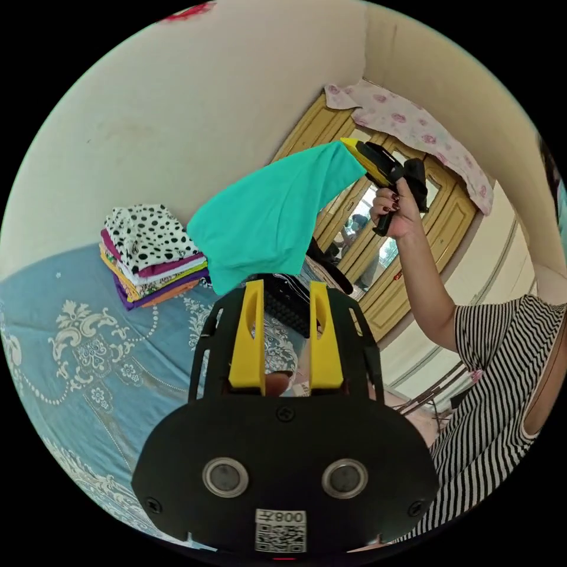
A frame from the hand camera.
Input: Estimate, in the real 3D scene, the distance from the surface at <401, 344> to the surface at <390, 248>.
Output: approximately 905 millimeters
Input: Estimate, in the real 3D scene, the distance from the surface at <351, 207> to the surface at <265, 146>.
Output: approximately 824 millimeters
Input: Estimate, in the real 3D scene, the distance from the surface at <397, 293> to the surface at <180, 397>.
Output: approximately 1561 millimeters
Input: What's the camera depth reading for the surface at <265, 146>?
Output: approximately 996 millimeters
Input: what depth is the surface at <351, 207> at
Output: approximately 1139 millimeters
